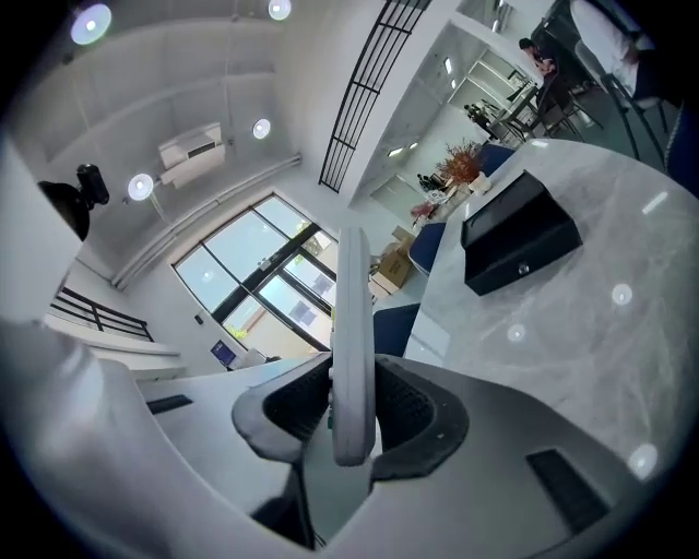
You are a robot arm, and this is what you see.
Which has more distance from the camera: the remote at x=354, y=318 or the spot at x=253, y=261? the spot at x=253, y=261
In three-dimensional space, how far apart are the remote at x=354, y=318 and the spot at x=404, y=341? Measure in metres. approximately 0.492 m
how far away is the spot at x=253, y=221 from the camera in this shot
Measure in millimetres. approximately 3838 mm
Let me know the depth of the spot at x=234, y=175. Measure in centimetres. approximately 353.8 cm
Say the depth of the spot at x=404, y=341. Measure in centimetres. approximately 50.9 cm
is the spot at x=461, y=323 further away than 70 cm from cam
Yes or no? no
